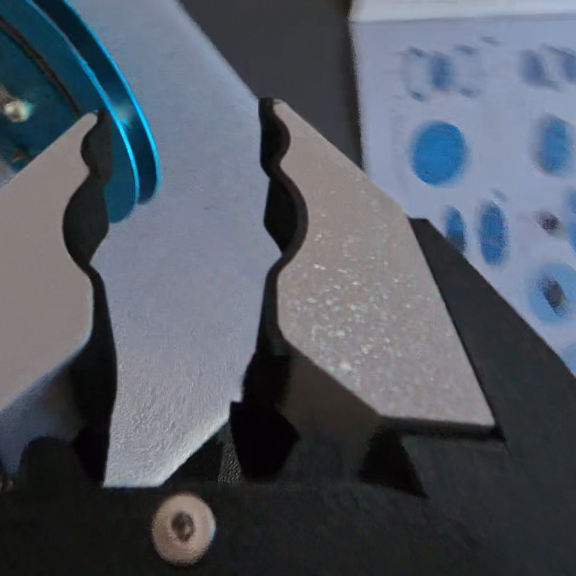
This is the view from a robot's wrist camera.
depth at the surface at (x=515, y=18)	0.333 meters
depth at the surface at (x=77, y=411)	0.075 meters
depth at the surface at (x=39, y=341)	0.072 meters
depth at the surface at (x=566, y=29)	0.348 meters
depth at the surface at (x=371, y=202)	0.101 meters
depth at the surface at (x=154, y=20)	0.241 meters
